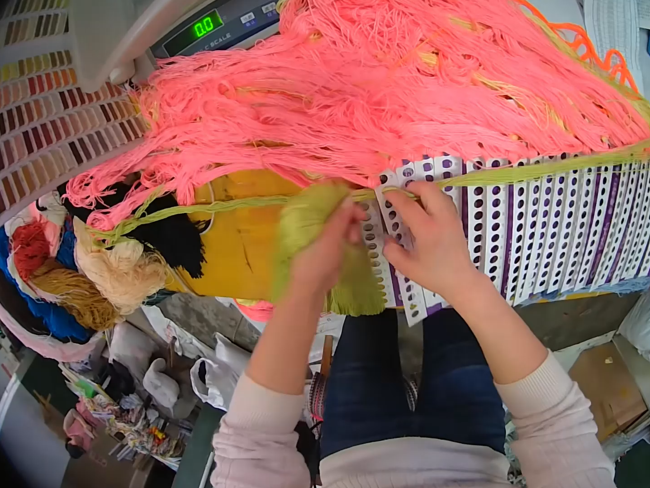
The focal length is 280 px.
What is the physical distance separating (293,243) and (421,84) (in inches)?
7.48

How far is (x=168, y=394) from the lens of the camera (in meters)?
1.34

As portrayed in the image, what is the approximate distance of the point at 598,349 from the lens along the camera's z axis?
1025 mm

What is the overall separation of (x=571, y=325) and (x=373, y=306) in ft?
4.85

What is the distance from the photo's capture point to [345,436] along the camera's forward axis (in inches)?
15.64

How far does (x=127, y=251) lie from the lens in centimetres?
36.1

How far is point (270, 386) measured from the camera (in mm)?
256

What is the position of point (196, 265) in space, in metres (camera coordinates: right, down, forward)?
(-0.208, 0.036, 0.413)

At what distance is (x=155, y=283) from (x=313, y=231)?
1.126 feet

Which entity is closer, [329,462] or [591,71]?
[591,71]

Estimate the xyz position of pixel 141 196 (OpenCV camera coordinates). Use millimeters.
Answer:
(-254, -58, 317)

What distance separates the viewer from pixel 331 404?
456 millimetres

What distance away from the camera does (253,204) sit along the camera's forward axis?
344 millimetres

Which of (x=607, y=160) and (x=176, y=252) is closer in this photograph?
(x=607, y=160)

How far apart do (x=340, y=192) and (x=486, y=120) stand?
15.6 cm

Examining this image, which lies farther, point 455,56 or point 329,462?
point 329,462

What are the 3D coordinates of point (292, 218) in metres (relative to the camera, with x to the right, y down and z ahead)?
(-0.031, -0.025, 0.268)

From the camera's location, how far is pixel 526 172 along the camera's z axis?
0.21 meters

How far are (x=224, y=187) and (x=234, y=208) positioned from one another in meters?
0.03

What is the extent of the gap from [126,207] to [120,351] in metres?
1.85

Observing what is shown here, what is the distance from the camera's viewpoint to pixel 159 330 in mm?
1674
